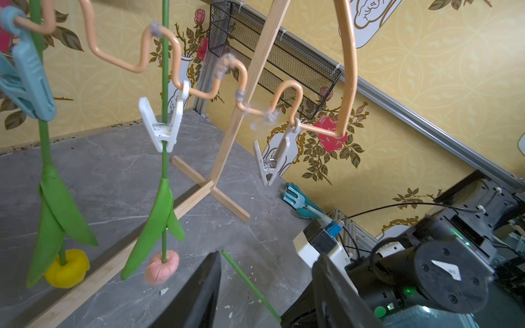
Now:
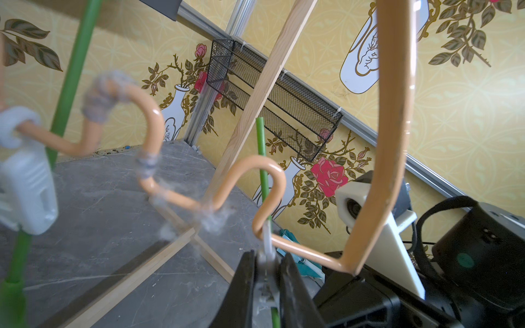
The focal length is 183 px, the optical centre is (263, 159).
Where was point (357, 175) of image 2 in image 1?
[355, 129]
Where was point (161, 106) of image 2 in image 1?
[169, 77]
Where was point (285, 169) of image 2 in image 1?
[289, 129]
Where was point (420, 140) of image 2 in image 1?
[416, 90]
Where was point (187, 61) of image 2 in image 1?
[188, 29]
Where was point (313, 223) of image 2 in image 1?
[316, 177]
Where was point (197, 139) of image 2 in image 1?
[205, 107]
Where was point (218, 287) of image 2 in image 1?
[236, 225]
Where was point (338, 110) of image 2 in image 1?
[336, 67]
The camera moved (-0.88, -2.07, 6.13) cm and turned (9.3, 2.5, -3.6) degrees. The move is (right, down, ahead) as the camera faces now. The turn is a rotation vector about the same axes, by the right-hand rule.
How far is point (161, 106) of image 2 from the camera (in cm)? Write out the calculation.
In image 1: (169, 77)
Lens distortion: small, but non-square pixels can throw off triangulation
Depth by eye ≈ 59.2 cm
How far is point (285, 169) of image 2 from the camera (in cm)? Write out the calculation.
In image 1: (289, 129)
Lens distortion: small
Without the rotation = (289, 129) rotated by (-9.3, -2.5, 3.6) degrees = (281, 160)
Parallax in y = 160 - 169 = -9 px, too small to triangulate
Depth by eye ≈ 67.5 cm
